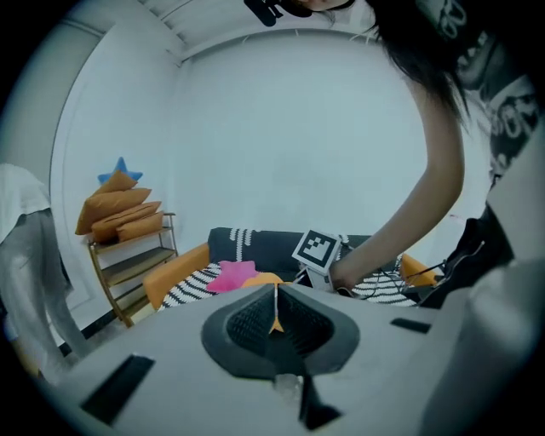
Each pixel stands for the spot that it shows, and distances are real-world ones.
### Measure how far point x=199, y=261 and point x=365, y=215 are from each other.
51.5 in

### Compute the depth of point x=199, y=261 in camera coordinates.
33.7 in

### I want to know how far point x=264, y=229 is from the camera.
40.1 in

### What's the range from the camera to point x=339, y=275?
8.1 in

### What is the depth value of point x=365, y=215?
34.1 in

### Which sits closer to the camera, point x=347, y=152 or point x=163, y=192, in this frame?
point x=347, y=152

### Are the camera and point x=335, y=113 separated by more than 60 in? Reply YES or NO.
NO

